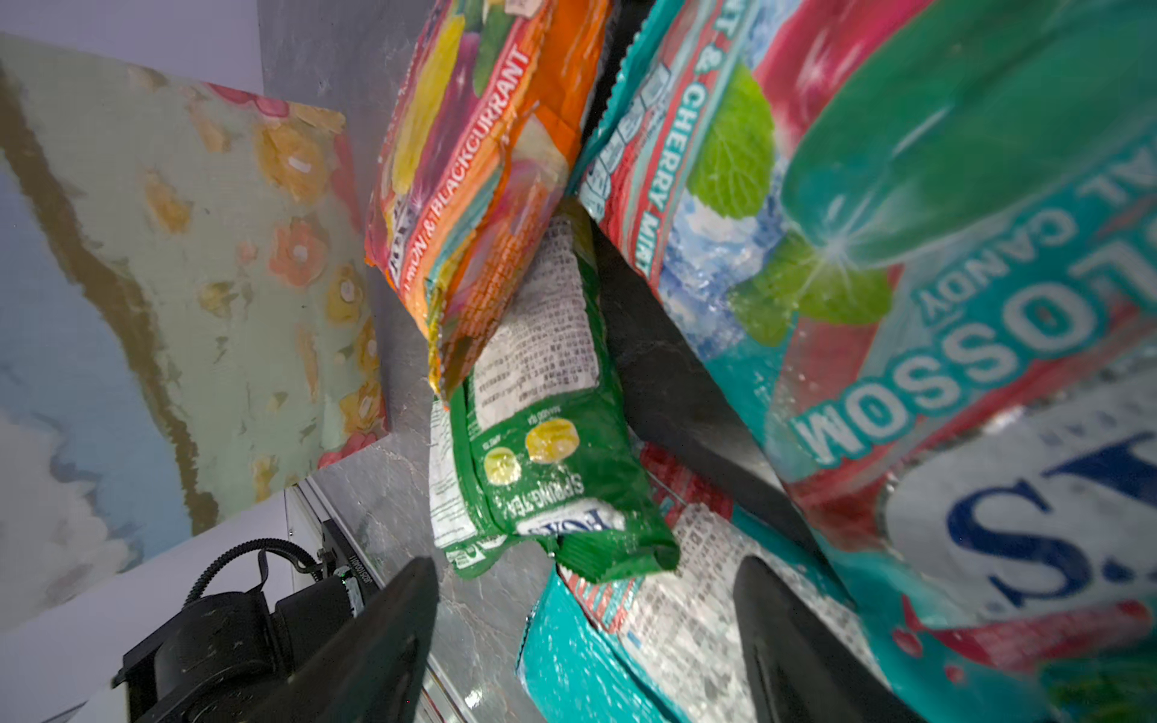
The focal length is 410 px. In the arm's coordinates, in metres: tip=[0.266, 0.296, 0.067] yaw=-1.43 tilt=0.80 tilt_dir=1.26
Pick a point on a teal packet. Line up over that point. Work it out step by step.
Teal packet: pixel (657, 625)
Where the gripper would land: (628, 548)
Error right in the image ≈ 0.005 m
Error up in the image ≈ -0.025 m
Image right, in the arm's axes = (cos(yaw), sin(yaw)) = (cos(-1.43), sin(-1.43)) = (0.140, -0.990)
Image up, in the arm's axes = (-sin(yaw), cos(yaw)) = (0.990, 0.140)
Move = error right * image right + error up * image up = 0.005 * (0.140, -0.990) + (-0.025) * (0.990, 0.140) = (-0.024, -0.008) m
Target = tip + move = (0.266, 0.296) + (-0.024, -0.008) = (0.242, 0.288) m
Length of the move = sqrt((-0.024)^2 + (-0.008)^2) = 0.025 m
Lined up before moving (within 0.02 m)? 0.025 >= 0.02, so no
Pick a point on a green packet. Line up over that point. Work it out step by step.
Green packet: pixel (544, 438)
Where the gripper would land: (628, 548)
Error right in the image ≈ -0.024 m
Error up in the image ≈ 0.025 m
Image right, in the arm's axes = (cos(yaw), sin(yaw)) = (cos(-1.43), sin(-1.43)) = (0.140, -0.990)
Image up, in the arm's axes = (-sin(yaw), cos(yaw)) = (0.990, 0.140)
Move = error right * image right + error up * image up = -0.024 * (0.140, -0.990) + 0.025 * (0.990, 0.140) = (0.021, 0.027) m
Target = tip + move = (0.266, 0.296) + (0.021, 0.027) = (0.287, 0.323) m
Length of the move = sqrt(0.021^2 + 0.027^2) = 0.034 m
Lined up before moving (within 0.02 m)? 0.034 >= 0.02, so no
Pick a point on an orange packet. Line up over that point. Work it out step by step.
Orange packet: pixel (489, 187)
Where the gripper would land: (628, 548)
Error right in the image ≈ -0.029 m
Error up in the image ≈ 0.087 m
Image right, in the arm's axes = (cos(yaw), sin(yaw)) = (cos(-1.43), sin(-1.43)) = (0.140, -0.990)
Image up, in the arm's axes = (-sin(yaw), cos(yaw)) = (0.990, 0.140)
Move = error right * image right + error up * image up = -0.029 * (0.140, -0.990) + 0.087 * (0.990, 0.140) = (0.082, 0.041) m
Target = tip + move = (0.266, 0.296) + (0.082, 0.041) = (0.348, 0.337) m
Length of the move = sqrt(0.082^2 + 0.041^2) = 0.092 m
Lined up before moving (within 0.02 m)? 0.092 >= 0.02, so no
